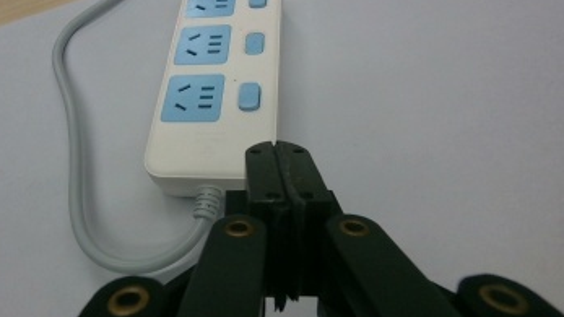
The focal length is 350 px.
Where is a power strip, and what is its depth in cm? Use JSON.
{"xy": [215, 111], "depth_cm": 19.6}
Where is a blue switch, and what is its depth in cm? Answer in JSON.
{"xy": [249, 91], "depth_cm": 19.8}
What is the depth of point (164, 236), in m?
0.195
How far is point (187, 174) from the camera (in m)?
0.180
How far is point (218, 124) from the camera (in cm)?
19.2
